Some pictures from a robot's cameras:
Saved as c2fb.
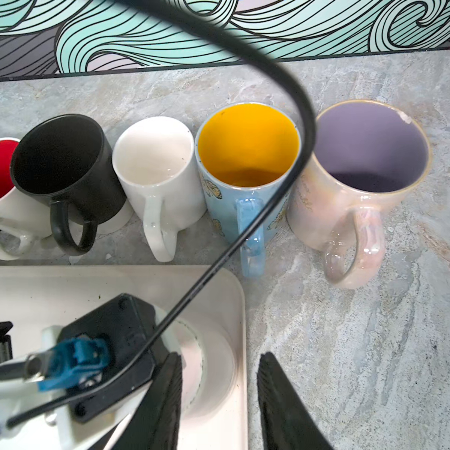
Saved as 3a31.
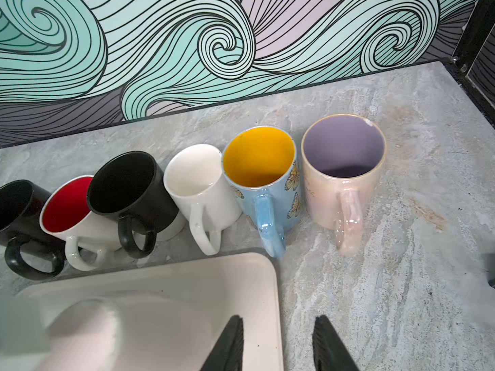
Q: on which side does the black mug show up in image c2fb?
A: left
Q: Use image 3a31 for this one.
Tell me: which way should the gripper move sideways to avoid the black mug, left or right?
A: right
